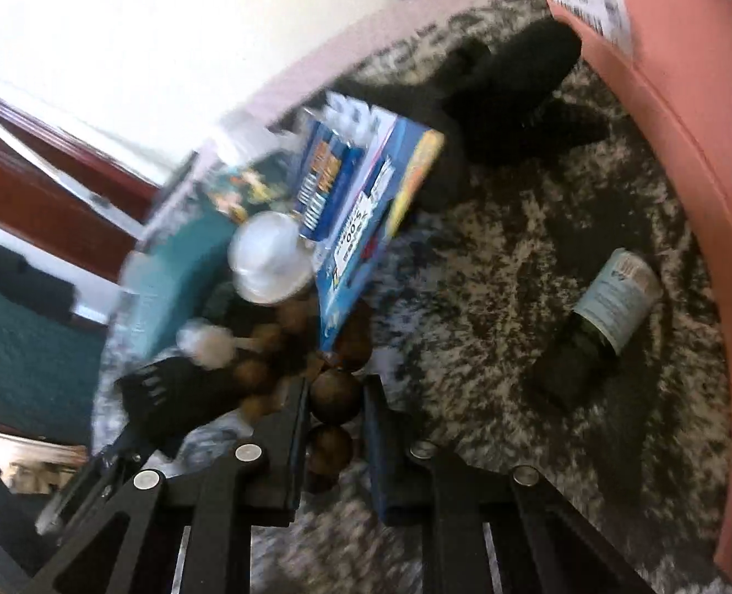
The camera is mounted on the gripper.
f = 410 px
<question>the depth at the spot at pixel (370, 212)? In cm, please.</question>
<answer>10.8</answer>
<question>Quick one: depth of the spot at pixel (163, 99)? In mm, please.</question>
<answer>527</answer>
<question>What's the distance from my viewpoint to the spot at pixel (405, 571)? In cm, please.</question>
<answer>10.6</answer>
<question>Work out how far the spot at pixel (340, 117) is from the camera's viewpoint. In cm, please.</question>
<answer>12.4</answer>
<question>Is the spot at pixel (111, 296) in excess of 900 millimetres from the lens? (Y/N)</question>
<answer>Y</answer>
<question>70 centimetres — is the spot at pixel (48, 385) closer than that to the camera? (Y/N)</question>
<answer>N</answer>
